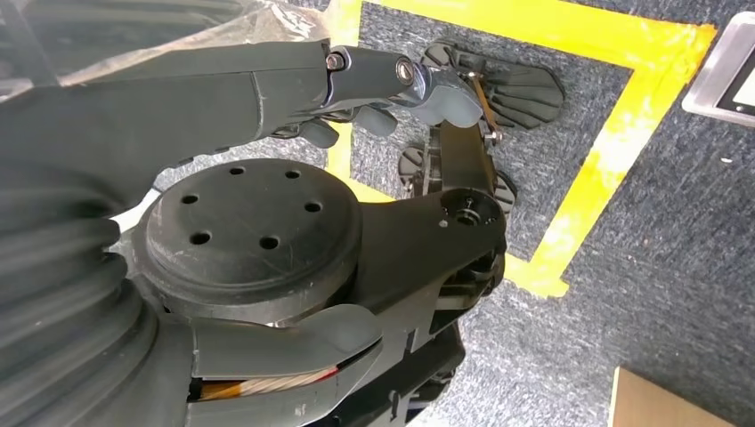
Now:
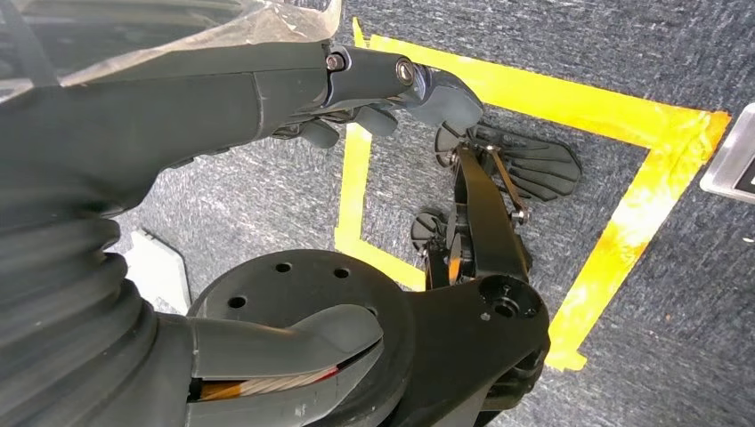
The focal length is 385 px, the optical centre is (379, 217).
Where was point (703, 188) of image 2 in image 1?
[685, 108]
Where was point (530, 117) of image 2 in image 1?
[513, 41]
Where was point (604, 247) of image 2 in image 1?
[587, 175]
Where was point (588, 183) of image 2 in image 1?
[572, 109]
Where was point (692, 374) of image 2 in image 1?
[666, 294]
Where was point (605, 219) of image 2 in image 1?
[588, 145]
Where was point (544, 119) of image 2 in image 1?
[528, 43]
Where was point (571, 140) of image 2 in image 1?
[554, 63]
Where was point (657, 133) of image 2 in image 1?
[642, 52]
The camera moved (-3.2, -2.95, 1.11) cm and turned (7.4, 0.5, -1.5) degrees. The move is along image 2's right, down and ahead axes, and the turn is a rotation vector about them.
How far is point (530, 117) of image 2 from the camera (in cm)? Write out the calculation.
In image 1: (513, 41)
Lens distortion: small
Corrected for the turn = (513, 41) rotated by (-7.4, -0.5, 1.5) degrees = (507, 102)
Parallax in x = 507 − 530 = -23 px
Pixels from centre = 507 − 379 = 128 px
Depth = (focal length × move right − pixels from centre × move ahead) / parallax = (385 × (-3.2) − 128 × 1.11) / (-23) = (-1232 − 142.08) / (-23) = -1374.08 / (-23) = 59.7 cm
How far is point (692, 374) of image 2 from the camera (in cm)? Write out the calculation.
In image 1: (666, 294)
Lens distortion: small
Corrected for the turn = (666, 294) rotated by (-7.4, -0.5, 1.5) degrees = (668, 354)
Parallax in x = 668 − 692 = -24 px
Pixels from centre = 668 − 379 = 289 px
Depth = (focal length × move right − pixels from centre × move ahead) / parallax = (385 × (-3.2) − 289 × 1.11) / (-24) = (-1232 − 320.79) / (-24) = -1552.79 / (-24) = 64.7 cm
